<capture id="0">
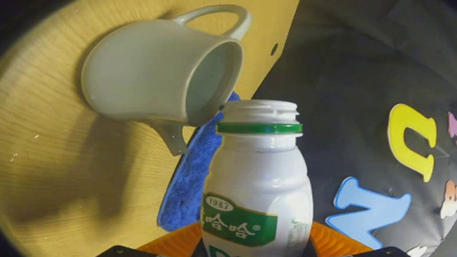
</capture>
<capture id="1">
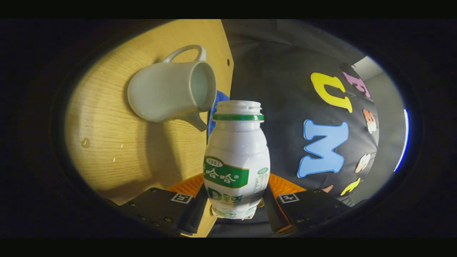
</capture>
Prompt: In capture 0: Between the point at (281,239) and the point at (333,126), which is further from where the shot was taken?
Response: point at (333,126)

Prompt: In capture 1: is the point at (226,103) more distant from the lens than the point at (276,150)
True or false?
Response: false

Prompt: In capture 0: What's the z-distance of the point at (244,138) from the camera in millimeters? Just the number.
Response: 80

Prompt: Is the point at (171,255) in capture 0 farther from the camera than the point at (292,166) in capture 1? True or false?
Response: false

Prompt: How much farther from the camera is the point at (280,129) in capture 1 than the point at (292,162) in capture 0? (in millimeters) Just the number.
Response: 394

